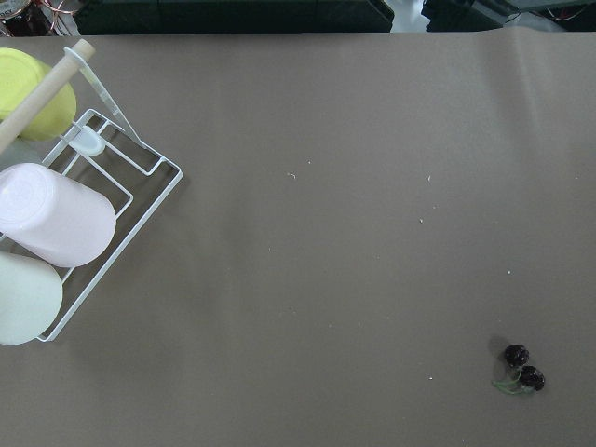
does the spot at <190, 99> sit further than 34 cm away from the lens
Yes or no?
Yes.

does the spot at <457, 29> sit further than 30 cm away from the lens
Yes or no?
Yes.

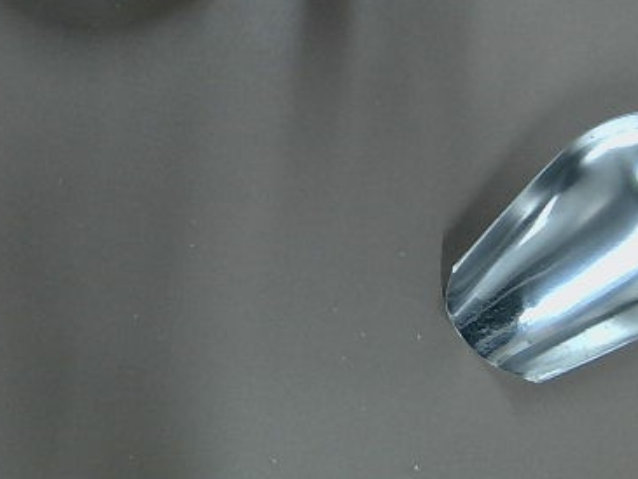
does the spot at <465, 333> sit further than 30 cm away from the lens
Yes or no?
Yes.

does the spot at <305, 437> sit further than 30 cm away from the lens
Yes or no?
Yes.

